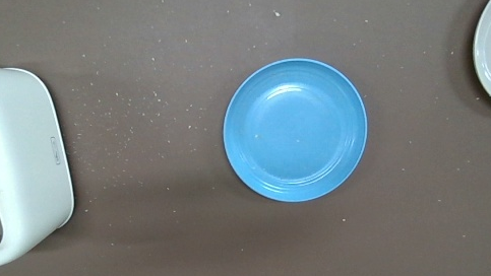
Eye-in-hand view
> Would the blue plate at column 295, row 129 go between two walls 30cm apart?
yes
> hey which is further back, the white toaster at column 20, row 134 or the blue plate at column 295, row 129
blue plate
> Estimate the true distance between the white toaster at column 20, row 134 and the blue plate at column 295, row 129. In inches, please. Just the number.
13.8
